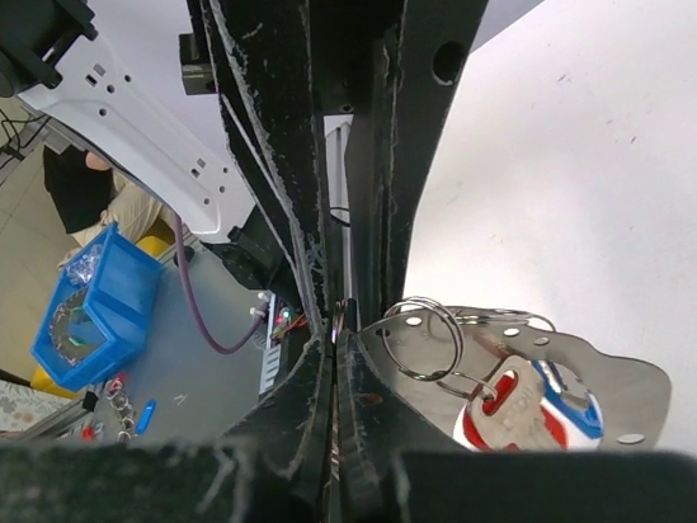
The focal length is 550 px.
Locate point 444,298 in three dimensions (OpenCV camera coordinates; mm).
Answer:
(85, 33, 486)

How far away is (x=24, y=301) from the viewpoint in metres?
2.64

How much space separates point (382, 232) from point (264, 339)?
513 millimetres

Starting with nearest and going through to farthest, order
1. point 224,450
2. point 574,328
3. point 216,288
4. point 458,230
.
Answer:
point 224,450, point 574,328, point 458,230, point 216,288

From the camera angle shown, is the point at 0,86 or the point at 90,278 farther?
the point at 90,278

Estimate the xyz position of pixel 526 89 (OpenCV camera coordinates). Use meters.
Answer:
(0.186, -0.180, 0.579)

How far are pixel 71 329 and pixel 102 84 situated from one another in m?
0.58

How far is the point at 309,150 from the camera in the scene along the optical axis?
129 millimetres

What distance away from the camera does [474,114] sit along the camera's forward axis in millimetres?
616

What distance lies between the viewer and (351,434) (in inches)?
3.16

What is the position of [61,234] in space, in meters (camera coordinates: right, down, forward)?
(-1.528, -0.145, 2.888)

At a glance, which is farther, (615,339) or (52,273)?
(52,273)

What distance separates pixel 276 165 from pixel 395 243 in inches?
1.46

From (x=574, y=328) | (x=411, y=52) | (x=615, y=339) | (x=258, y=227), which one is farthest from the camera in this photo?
(x=258, y=227)

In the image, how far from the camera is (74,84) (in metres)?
0.40

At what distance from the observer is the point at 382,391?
0.326 feet

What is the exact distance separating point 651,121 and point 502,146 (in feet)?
0.46

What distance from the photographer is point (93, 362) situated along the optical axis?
82.3 centimetres

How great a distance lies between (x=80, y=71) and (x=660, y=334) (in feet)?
1.44

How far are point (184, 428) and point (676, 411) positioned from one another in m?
0.52

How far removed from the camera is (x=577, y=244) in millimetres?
425

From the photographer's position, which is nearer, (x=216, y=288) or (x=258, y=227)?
(x=258, y=227)

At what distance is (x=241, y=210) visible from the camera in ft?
1.79
